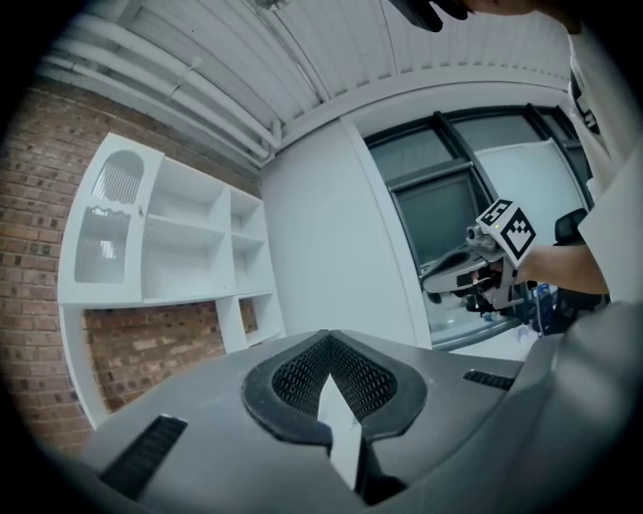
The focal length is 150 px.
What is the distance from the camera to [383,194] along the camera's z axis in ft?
3.338

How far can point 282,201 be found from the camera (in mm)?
1384

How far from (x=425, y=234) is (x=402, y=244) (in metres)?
0.495

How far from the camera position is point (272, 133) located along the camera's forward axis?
1218 mm

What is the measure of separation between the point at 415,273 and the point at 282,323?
2.984ft

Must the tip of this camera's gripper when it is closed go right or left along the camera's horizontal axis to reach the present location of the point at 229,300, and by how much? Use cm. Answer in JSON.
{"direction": "left", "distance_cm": 50.2}

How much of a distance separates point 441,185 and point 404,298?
115.6 cm

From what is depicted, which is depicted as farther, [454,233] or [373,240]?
[454,233]

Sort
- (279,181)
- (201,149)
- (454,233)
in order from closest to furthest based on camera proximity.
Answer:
1. (201,149)
2. (454,233)
3. (279,181)

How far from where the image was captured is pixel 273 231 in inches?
55.01

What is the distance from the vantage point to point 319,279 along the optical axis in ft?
3.831

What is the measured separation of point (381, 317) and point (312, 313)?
525 millimetres

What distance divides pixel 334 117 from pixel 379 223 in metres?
1.187

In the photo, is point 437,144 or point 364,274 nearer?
point 364,274

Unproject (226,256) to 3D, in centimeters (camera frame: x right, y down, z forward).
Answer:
(-51.6, 0.1, 70.9)

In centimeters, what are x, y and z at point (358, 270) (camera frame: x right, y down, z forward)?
(22.8, 10.1, 105.6)

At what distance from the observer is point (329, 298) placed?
1.125m

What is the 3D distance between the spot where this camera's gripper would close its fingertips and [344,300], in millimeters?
1015

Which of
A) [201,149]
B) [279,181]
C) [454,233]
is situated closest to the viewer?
[201,149]

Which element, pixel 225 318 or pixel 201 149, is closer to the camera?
pixel 225 318

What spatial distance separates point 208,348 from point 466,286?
1137mm

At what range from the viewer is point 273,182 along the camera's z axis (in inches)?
57.63

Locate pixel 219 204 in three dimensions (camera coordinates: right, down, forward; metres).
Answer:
(-0.649, -0.318, 0.792)

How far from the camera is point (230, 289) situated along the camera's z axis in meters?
0.675

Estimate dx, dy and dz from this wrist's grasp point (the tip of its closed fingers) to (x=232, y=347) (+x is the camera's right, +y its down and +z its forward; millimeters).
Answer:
(-509, 440, 559)

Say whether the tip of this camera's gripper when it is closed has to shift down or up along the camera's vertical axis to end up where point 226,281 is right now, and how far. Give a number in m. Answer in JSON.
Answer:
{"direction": "down", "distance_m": 0.077}

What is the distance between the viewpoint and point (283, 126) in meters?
1.330
